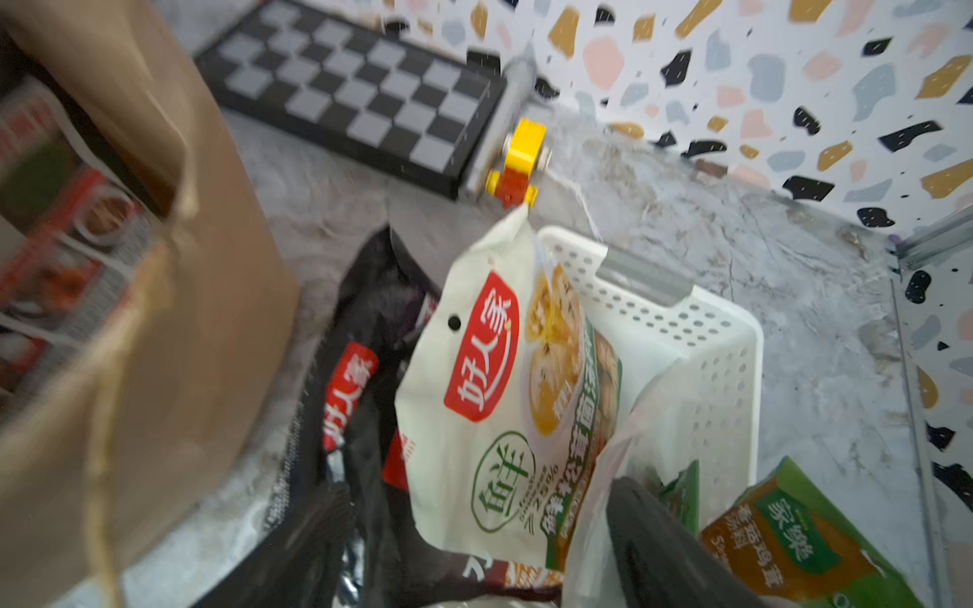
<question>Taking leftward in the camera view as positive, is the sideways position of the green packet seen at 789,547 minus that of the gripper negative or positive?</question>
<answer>negative</answer>
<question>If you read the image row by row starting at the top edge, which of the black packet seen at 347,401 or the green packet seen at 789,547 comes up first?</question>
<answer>the black packet</answer>
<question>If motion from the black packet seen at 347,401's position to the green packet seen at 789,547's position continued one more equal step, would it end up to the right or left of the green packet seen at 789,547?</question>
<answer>right</answer>
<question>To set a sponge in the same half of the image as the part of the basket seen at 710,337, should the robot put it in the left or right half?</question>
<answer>right</answer>
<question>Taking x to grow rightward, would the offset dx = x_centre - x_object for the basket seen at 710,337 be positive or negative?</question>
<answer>negative</answer>
